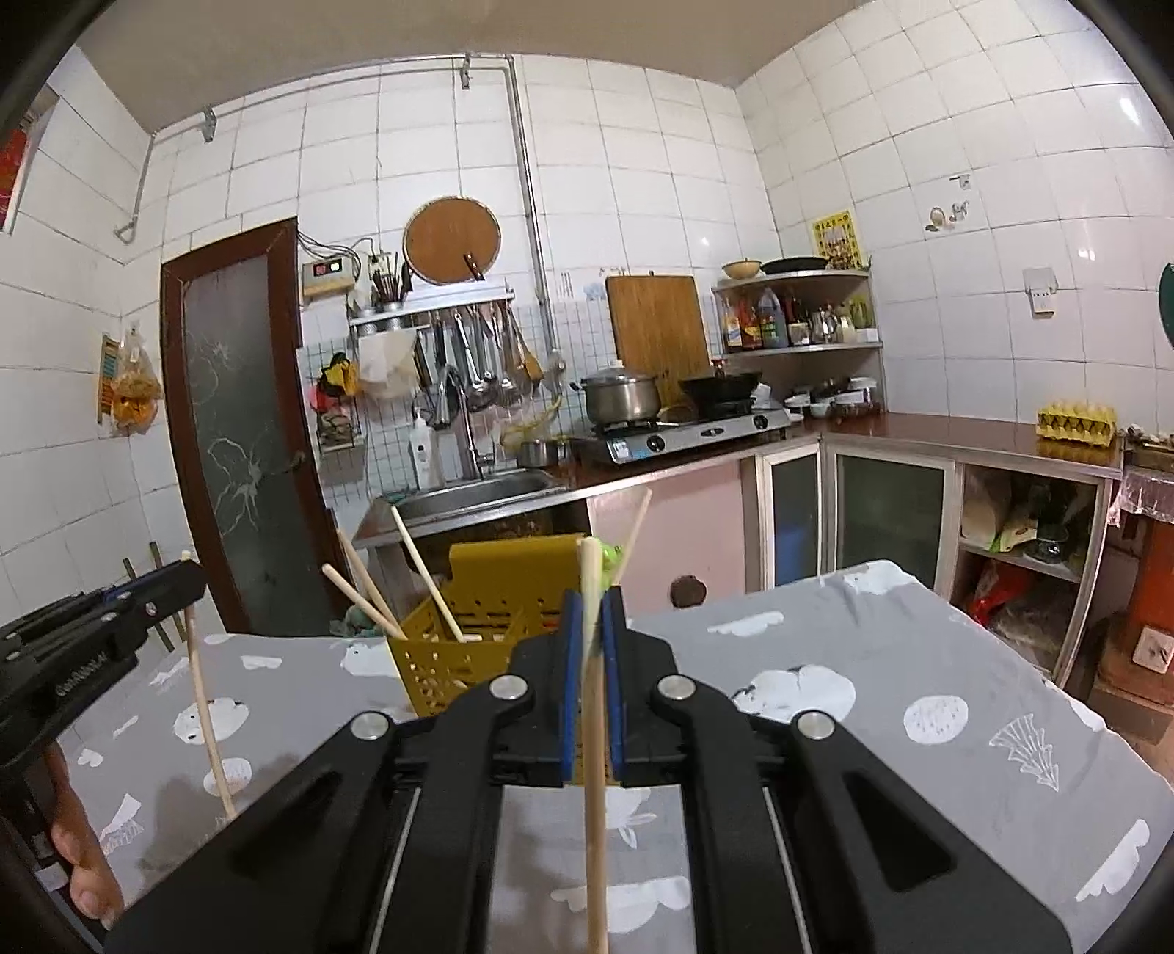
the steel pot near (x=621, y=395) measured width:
227 mm
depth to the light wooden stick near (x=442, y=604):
327 mm
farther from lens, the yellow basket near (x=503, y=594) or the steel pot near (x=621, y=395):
the steel pot
